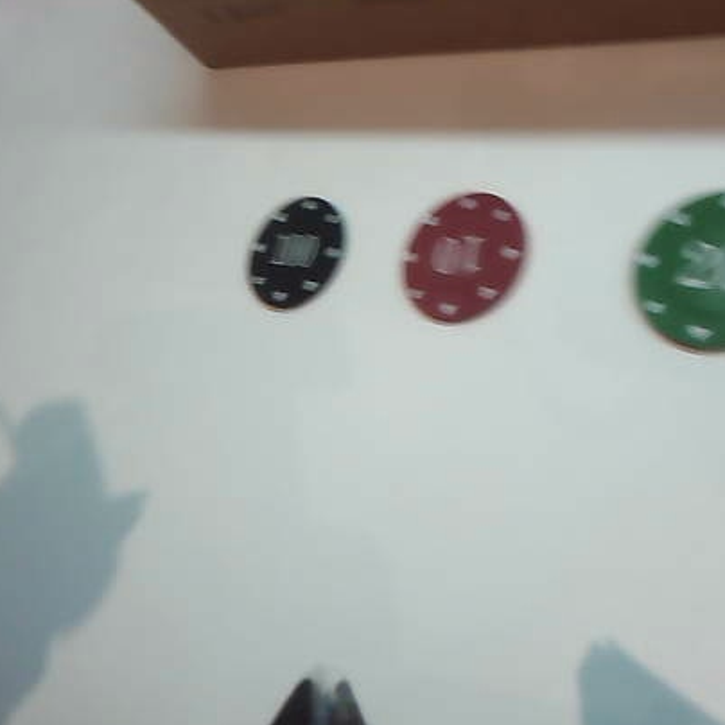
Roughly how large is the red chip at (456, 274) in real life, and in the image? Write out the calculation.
True size ~ 3.8 cm
Endpoints: (434, 319), (495, 197)
Size in pixels = sqrt((495 - 434)**2 + (319 - 197)**2) = 136 px
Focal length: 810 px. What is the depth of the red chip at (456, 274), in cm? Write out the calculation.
Depth = focal length * true size / size in pixels = 810 * 3.8 / 136 = 22.6 cm
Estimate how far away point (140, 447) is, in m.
0.27
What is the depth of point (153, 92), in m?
0.34
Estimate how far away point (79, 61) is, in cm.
38.1
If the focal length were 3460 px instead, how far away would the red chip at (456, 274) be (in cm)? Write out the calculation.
Depth = focal length * true size / size in pixels = 3460 * 3.8 / 136 = 96.7 cm
